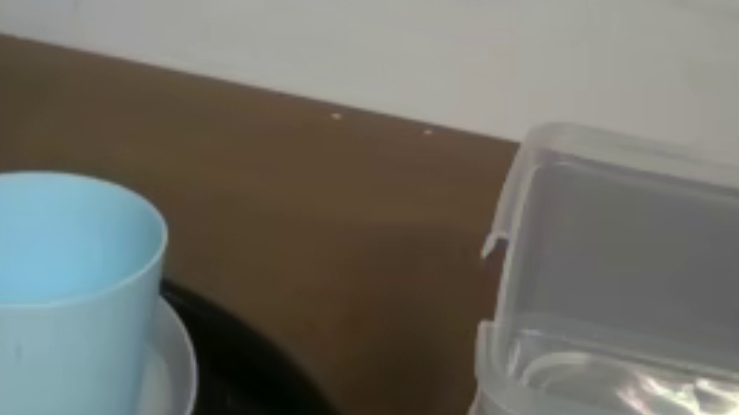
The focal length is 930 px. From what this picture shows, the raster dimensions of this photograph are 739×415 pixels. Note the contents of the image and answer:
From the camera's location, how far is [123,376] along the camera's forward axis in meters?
0.282

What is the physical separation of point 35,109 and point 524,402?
0.442 meters

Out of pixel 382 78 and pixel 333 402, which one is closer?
pixel 333 402

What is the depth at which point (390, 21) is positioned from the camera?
60.7cm

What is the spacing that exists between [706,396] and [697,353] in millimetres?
22

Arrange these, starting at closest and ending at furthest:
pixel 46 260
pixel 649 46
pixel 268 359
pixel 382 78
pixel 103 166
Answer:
pixel 46 260 < pixel 268 359 < pixel 103 166 < pixel 649 46 < pixel 382 78

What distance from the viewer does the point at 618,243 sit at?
394 mm

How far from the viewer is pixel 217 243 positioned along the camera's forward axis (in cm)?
46.6

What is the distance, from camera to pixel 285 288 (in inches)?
17.31

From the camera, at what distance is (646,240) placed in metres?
0.390

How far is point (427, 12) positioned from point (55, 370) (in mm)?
397

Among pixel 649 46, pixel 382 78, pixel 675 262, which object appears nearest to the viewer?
pixel 675 262

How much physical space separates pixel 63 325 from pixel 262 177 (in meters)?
0.284

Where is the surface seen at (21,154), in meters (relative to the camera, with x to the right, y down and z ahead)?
(-0.189, -0.028, 0.524)

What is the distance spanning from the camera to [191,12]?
0.638 m

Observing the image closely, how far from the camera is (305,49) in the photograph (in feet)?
2.069

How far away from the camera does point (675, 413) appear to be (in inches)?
15.15

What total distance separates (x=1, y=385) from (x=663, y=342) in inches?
11.03

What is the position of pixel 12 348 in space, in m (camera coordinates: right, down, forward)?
(-0.095, 0.038, 0.256)

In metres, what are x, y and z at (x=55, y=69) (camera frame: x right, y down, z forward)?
(-0.206, -0.091, 0.633)

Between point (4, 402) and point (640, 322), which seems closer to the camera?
point (4, 402)

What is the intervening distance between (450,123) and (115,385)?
390 millimetres
